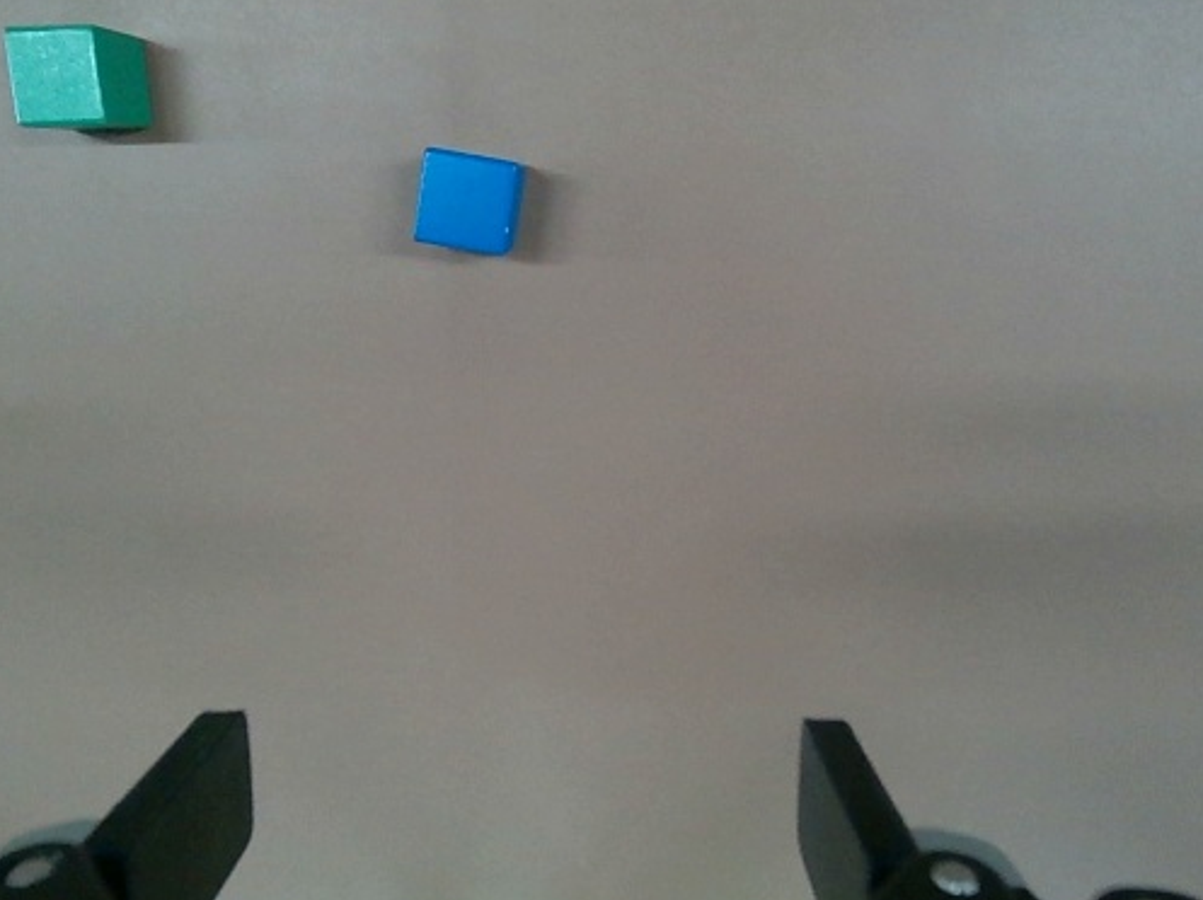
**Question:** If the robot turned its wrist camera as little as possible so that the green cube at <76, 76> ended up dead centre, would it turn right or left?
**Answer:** left

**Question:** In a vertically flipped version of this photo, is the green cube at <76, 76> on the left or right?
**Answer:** left

